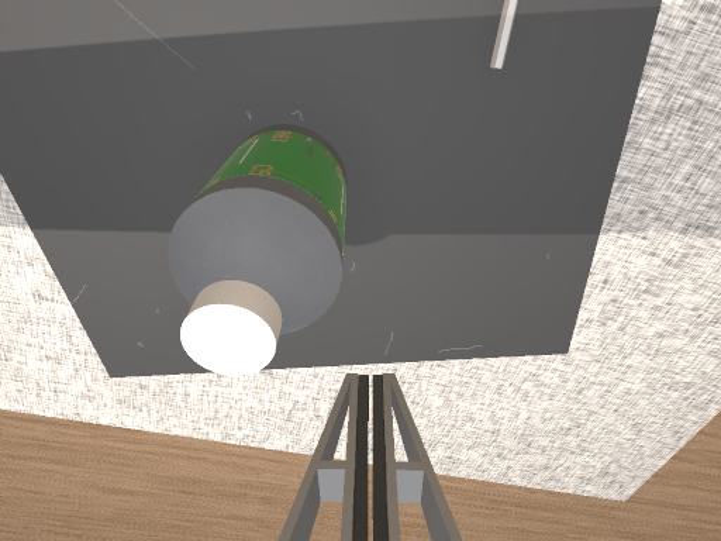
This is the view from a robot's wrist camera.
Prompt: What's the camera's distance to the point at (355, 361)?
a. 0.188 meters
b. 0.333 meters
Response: b. 0.333 meters

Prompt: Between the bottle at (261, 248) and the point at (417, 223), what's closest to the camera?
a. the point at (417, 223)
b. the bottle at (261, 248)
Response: b. the bottle at (261, 248)

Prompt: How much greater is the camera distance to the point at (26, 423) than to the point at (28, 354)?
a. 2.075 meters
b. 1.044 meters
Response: b. 1.044 meters

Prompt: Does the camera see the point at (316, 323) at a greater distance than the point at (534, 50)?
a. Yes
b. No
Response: a. Yes

